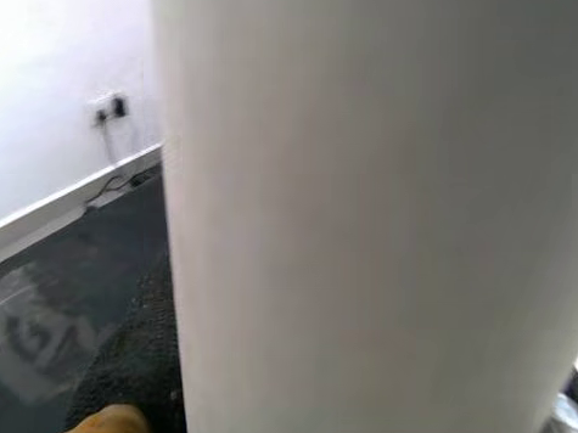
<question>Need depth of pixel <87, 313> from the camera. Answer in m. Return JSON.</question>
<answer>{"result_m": 0.258}</answer>
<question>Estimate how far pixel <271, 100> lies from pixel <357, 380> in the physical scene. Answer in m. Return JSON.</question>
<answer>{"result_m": 0.030}</answer>
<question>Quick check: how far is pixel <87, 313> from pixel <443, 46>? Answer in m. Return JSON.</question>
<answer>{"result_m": 0.254}</answer>
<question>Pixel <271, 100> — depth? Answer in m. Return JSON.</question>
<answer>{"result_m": 0.047}</answer>
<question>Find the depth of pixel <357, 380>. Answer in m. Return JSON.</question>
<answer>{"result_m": 0.052}</answer>
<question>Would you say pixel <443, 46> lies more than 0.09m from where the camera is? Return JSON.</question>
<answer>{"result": false}</answer>
